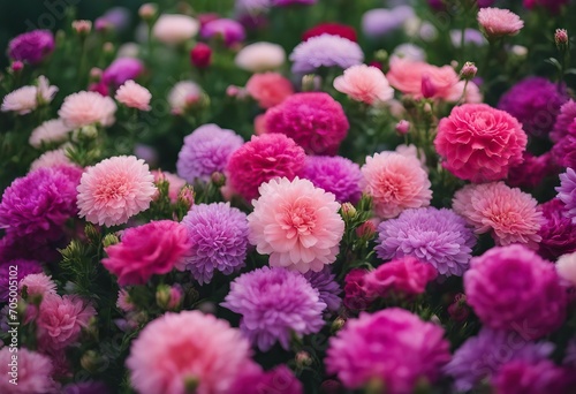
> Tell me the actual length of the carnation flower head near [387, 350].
66 mm.
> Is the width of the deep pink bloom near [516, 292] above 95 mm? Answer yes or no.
No.
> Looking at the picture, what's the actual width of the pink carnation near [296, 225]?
59 mm.
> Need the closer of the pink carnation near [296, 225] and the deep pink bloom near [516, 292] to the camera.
The deep pink bloom.
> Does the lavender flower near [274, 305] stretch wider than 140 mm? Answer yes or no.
No.
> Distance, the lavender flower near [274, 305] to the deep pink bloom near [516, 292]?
145 mm.
